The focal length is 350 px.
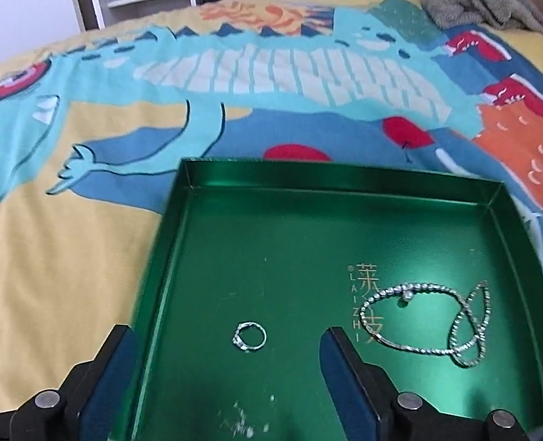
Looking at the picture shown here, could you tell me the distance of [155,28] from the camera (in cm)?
65.2

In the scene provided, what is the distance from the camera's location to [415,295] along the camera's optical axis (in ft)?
0.765

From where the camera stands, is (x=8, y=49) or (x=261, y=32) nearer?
(x=261, y=32)

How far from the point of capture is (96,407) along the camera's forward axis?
6.9 centimetres

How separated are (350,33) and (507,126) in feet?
1.166

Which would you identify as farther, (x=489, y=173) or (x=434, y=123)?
(x=434, y=123)

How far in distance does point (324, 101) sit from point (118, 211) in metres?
0.258

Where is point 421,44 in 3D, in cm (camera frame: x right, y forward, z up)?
(29.8, 56.1, 33.8)

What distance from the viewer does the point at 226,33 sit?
0.583 meters

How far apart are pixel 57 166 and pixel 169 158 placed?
13.4 cm

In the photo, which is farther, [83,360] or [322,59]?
[322,59]

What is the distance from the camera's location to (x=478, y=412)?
0.174 metres

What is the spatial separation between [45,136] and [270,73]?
311 mm

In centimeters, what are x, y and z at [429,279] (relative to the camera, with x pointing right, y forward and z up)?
(12.2, 24.2, -4.3)

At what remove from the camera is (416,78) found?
0.462 metres

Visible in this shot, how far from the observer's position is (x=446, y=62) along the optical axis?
50.2 cm

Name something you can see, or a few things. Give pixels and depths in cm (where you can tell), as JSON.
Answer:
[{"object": "silver ring", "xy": [249, 338]}, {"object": "silver necklace", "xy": [434, 323]}, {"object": "green tray", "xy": [332, 177], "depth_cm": 28.5}]

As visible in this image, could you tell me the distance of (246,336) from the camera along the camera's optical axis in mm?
211
